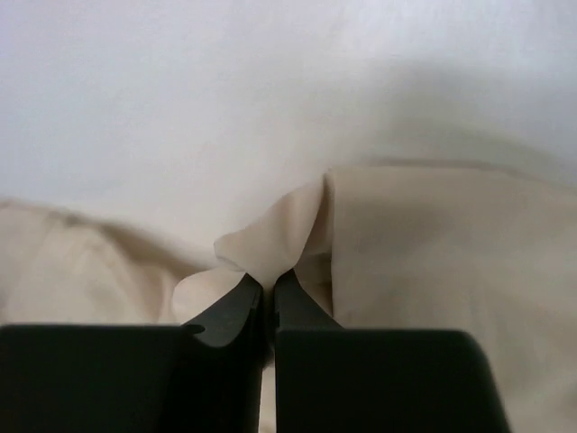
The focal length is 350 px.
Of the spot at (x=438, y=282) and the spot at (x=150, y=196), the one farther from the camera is the spot at (x=150, y=196).
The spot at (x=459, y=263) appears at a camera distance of 18cm.
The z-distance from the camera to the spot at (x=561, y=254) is 16cm.
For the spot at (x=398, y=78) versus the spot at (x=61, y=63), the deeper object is the spot at (x=61, y=63).
